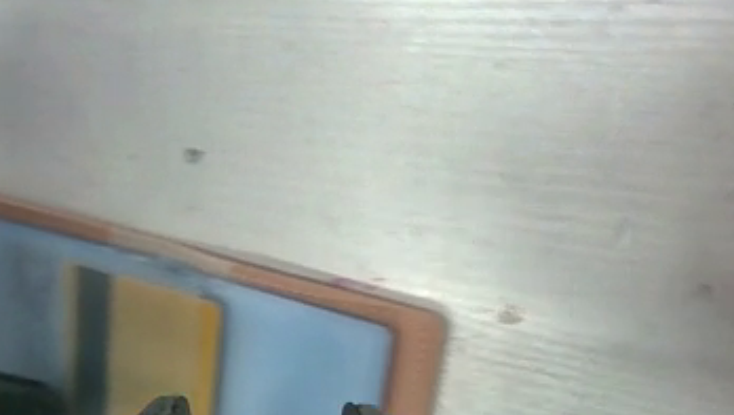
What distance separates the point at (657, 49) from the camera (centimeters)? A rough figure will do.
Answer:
21 cm
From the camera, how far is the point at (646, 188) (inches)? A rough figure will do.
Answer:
8 in
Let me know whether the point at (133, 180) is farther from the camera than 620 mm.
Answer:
no
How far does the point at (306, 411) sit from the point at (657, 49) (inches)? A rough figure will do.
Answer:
5 in
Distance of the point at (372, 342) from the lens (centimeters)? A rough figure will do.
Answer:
24 cm
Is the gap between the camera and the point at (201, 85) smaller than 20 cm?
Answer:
no
